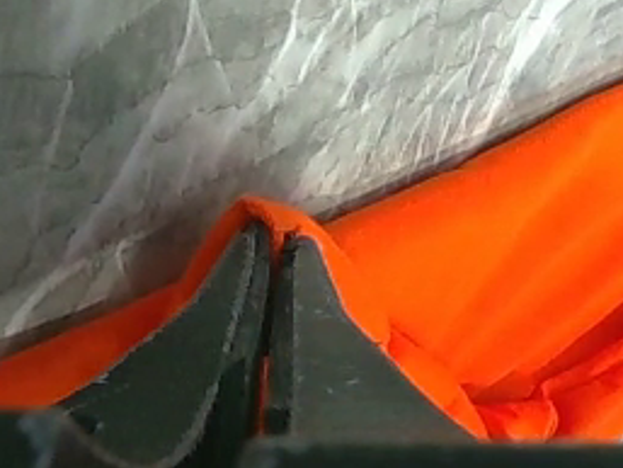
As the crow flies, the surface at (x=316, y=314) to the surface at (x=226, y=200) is 2.3 inches.
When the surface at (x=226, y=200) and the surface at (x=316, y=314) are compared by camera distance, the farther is the surface at (x=226, y=200).
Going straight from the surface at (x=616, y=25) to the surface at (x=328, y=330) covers 5.8 inches.
